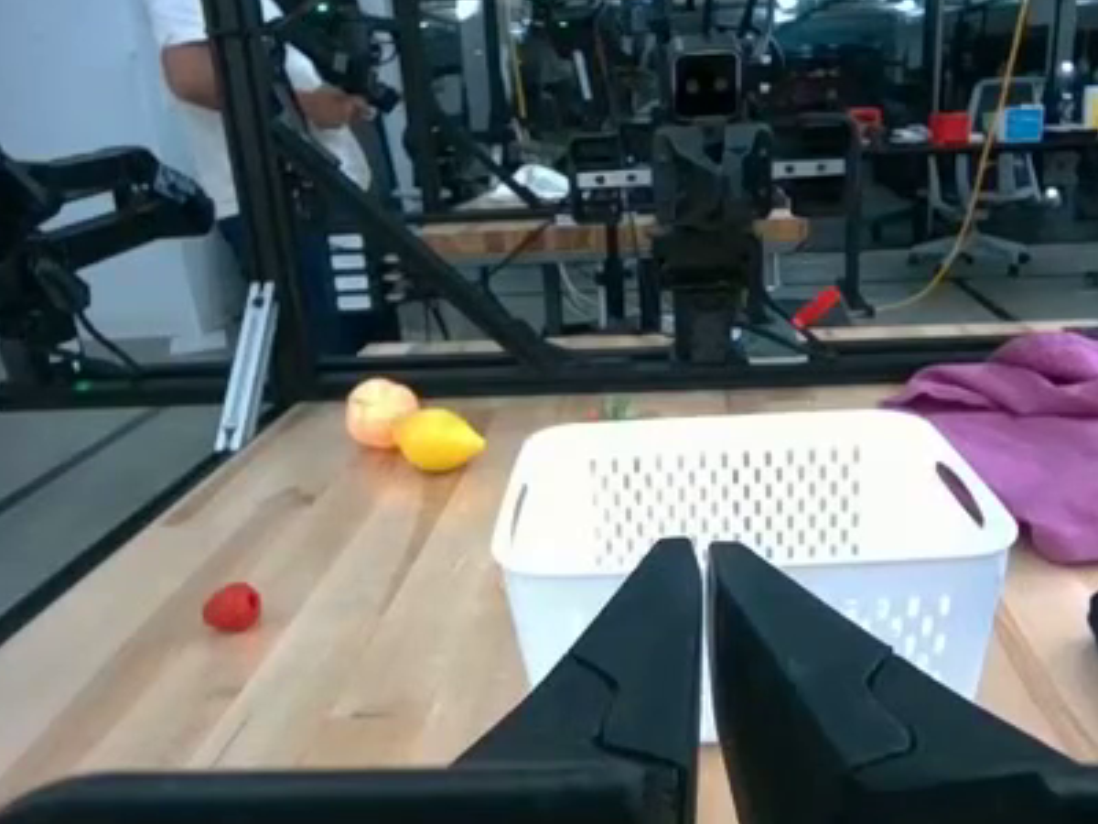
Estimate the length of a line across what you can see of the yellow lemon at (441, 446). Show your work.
Real span ≈ 4.9 cm
Endpoints: (411, 416), (462, 466)
Span in the image = √((462 - 411)² + (466 - 416)²) = 71 px
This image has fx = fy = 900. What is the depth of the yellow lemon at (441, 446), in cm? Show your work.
Distance = focal length × real span / span in the image = 900 × 4.9 / 71 = 62.1 cm
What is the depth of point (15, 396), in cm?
79.9
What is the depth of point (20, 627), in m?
0.457
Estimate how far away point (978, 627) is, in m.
0.322
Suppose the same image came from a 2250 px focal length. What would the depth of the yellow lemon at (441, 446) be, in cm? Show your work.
Distance = focal length × real span / span in the image = 2250 × 4.9 / 71 = 155.3 cm
